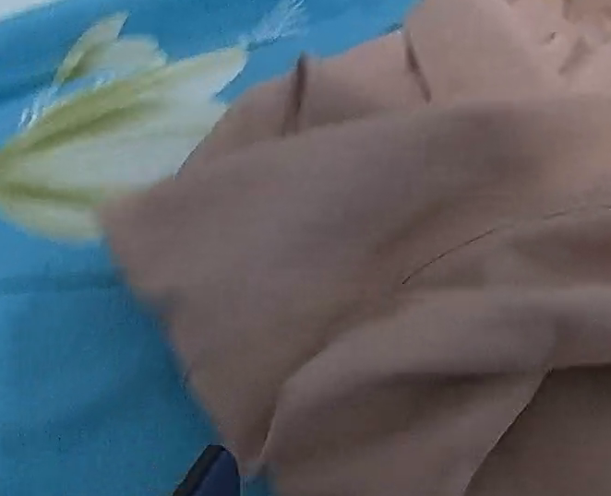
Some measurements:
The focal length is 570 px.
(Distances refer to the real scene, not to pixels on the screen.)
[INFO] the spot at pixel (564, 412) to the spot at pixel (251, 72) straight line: 0.264 meters.
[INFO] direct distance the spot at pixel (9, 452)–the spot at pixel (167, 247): 0.097 meters.
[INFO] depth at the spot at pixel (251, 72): 0.336 meters.
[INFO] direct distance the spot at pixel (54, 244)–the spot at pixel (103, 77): 0.151 meters.
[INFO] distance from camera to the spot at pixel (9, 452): 0.184 meters.
